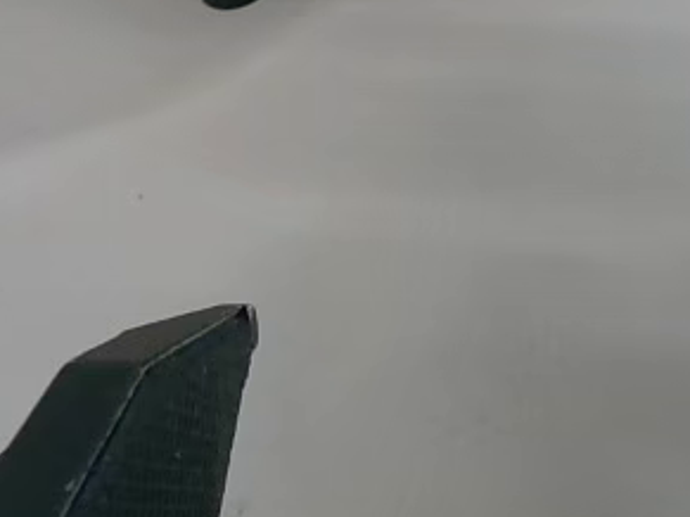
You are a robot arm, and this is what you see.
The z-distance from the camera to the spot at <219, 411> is 9.3 cm.
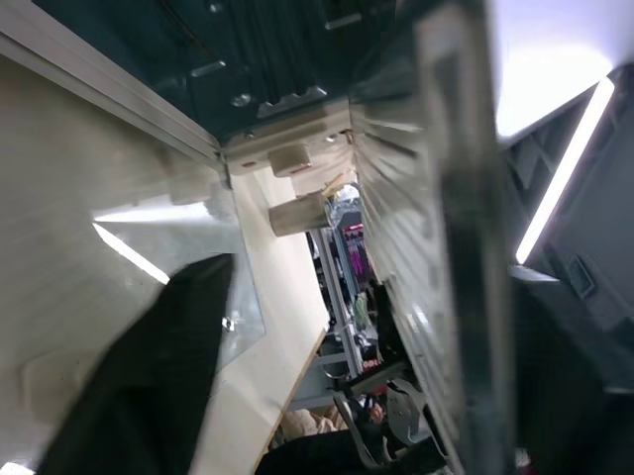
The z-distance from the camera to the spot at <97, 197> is 18.8 cm.
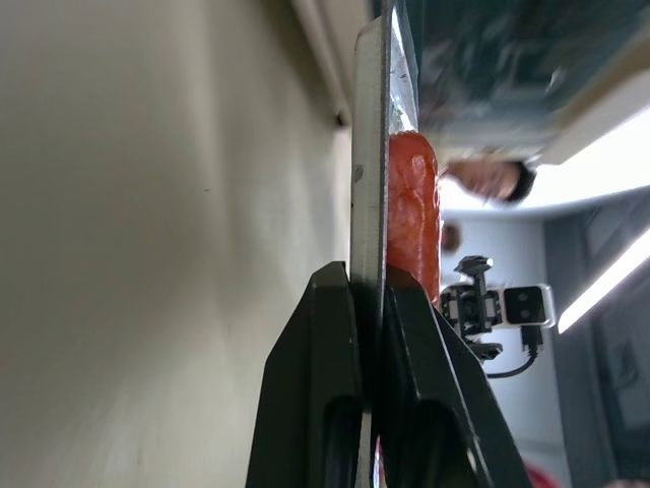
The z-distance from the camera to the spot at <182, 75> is 12.8 cm.
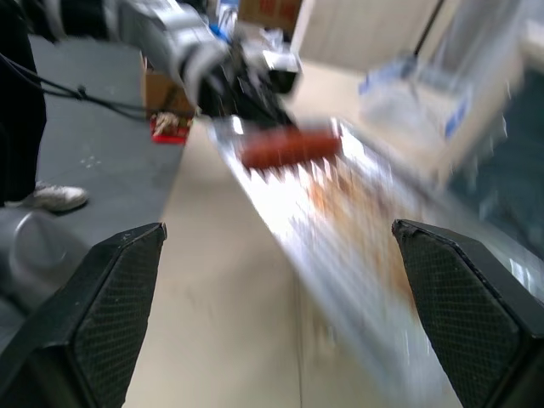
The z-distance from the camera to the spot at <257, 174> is 22.7 cm.
